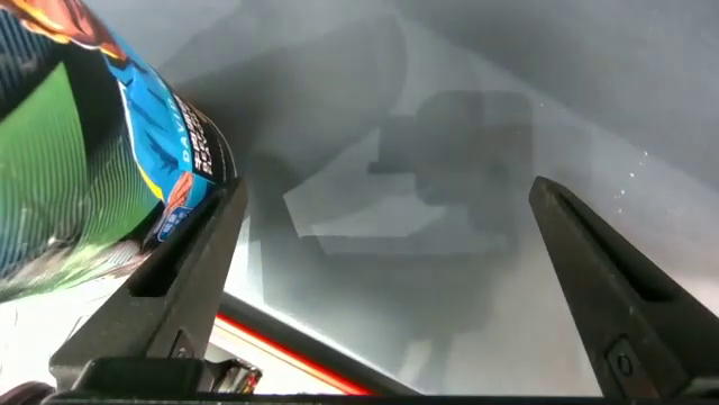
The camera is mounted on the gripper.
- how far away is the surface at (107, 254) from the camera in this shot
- 84 millimetres
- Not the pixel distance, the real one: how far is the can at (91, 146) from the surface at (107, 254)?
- 28 millimetres
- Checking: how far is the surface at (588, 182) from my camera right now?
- 160 millimetres
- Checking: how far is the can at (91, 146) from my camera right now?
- 69 millimetres
